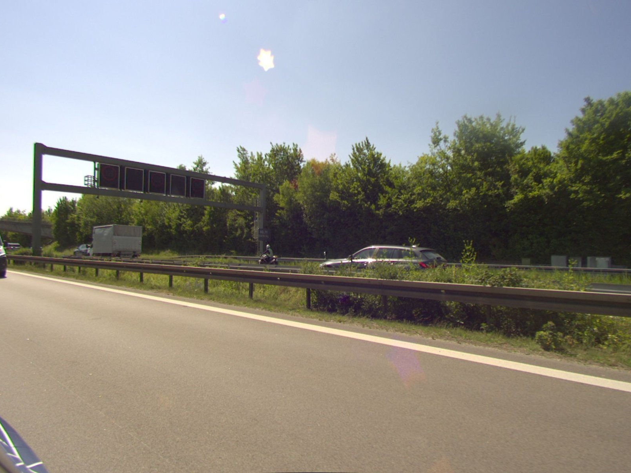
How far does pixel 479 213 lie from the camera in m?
27.8

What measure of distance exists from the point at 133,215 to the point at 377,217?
50305mm

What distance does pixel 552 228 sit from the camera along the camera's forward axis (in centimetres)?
2578

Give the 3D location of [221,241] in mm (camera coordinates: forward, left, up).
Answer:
(49334, 11757, -548)

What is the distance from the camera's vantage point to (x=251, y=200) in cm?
4947

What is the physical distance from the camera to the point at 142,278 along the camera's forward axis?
14.3 metres

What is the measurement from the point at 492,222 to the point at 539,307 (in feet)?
79.6

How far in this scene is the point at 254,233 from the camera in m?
42.7

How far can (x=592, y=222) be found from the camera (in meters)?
23.5

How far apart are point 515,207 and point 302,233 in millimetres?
20585

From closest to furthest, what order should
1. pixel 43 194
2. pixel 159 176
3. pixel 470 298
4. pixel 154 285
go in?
pixel 470 298, pixel 154 285, pixel 43 194, pixel 159 176

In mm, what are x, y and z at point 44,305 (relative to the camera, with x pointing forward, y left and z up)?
(9953, 6866, -1691)

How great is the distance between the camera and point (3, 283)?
15689 millimetres

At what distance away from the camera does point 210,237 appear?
51.2m

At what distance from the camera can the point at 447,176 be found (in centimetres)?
3408

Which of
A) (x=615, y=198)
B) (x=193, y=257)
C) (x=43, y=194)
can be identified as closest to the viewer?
(x=615, y=198)

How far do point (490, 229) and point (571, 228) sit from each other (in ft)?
18.4

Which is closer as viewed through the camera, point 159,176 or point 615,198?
point 615,198

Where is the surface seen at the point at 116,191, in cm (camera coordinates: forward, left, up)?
(3064, 1553, 342)

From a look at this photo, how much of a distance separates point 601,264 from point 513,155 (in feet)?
35.9

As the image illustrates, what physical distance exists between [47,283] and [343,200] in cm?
2685

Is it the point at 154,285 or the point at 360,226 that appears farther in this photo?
the point at 360,226
